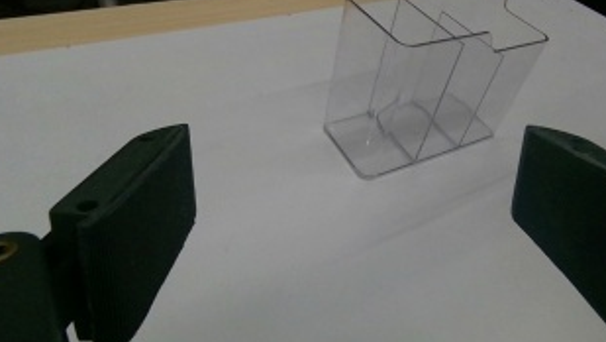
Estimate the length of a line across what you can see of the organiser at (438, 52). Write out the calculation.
Real size ≈ 13.7 cm
Opposite edges: (330, 88), (532, 66)
Size in pixels = √((532 − 330)² + (88 − 66)²) = 203 px
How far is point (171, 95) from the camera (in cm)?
31.4
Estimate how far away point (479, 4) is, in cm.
30.4
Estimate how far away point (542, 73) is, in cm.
41.4
